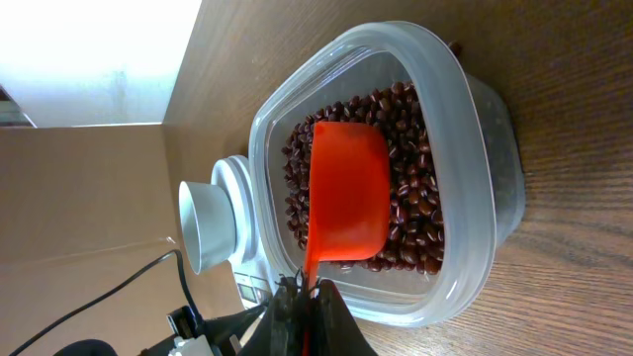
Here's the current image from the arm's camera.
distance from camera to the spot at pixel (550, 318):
14 cm
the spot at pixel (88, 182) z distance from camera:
103 cm
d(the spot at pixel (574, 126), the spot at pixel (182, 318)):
38 cm
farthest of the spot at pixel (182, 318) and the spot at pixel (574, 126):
the spot at pixel (182, 318)
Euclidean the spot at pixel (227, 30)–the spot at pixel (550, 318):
48 cm
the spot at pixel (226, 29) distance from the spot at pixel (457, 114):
46 cm
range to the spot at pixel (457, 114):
9 cm
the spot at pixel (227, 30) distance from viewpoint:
46 cm
